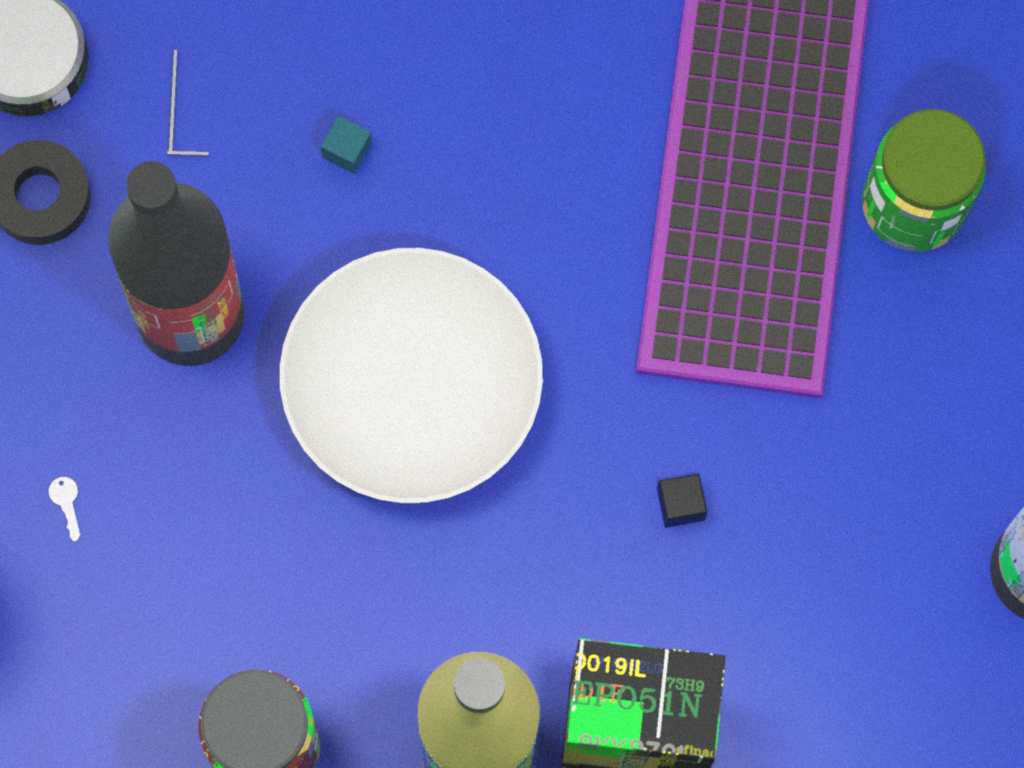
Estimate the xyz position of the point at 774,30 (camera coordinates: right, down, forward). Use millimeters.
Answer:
(186, -251, 2359)

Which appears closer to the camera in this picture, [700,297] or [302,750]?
[302,750]

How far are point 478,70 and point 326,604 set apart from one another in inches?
15.70

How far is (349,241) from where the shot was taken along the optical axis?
7.650ft

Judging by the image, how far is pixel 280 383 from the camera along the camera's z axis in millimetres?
2253

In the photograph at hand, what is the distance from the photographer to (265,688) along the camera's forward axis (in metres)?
2.123

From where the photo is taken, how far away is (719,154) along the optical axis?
2.333 metres

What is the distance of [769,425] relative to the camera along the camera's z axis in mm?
2304

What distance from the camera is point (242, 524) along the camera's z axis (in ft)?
7.487

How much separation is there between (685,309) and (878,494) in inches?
7.28

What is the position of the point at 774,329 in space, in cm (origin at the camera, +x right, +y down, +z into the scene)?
(18.2, -3.8, 230.3)

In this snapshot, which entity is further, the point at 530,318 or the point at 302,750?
the point at 530,318

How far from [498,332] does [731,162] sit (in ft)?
0.680

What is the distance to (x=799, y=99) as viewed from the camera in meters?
2.344

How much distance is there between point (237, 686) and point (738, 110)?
1.828 feet

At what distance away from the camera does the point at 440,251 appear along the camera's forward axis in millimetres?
2277
